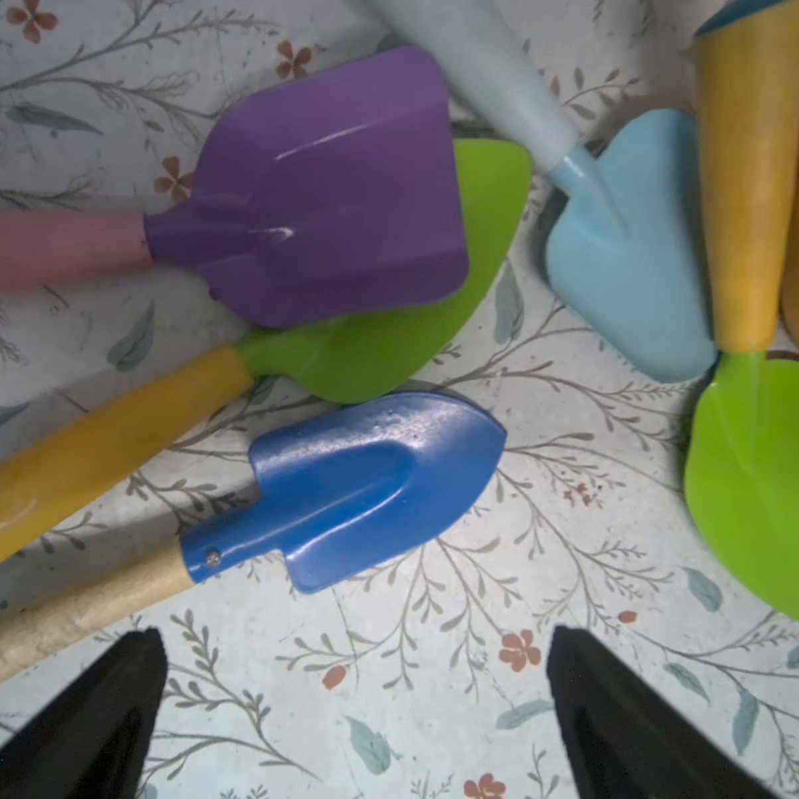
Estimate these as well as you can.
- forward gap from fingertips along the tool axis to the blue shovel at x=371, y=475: 72 millimetres
